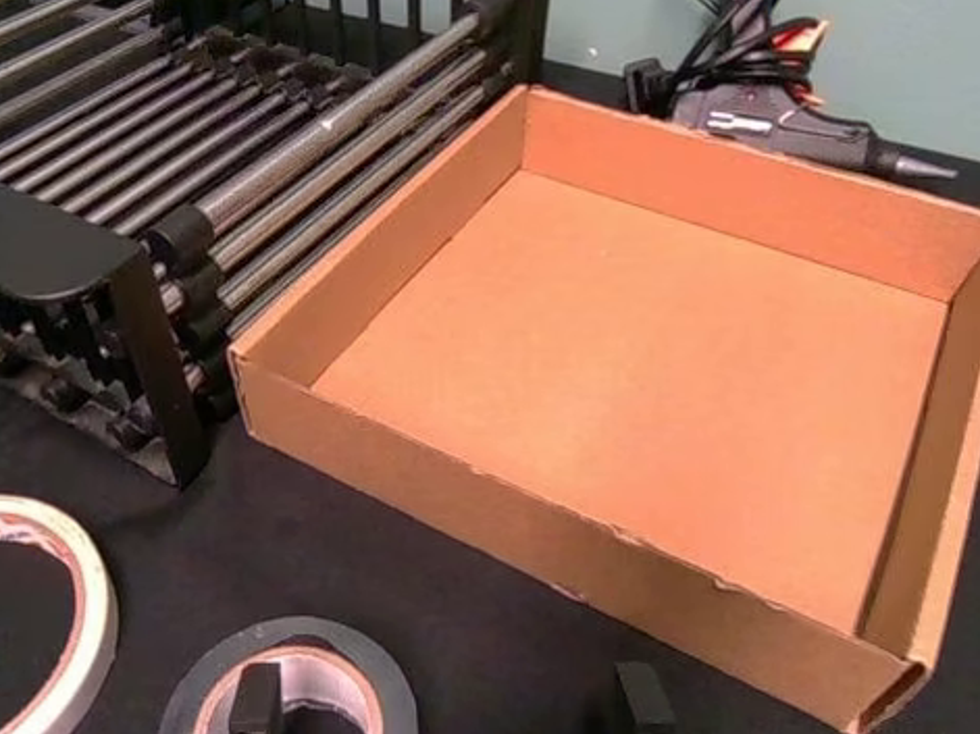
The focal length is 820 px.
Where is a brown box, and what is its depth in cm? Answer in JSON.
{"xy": [679, 369], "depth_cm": 29.5}
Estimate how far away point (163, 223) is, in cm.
22.1
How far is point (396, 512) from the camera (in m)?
0.257
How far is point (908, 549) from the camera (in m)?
0.222
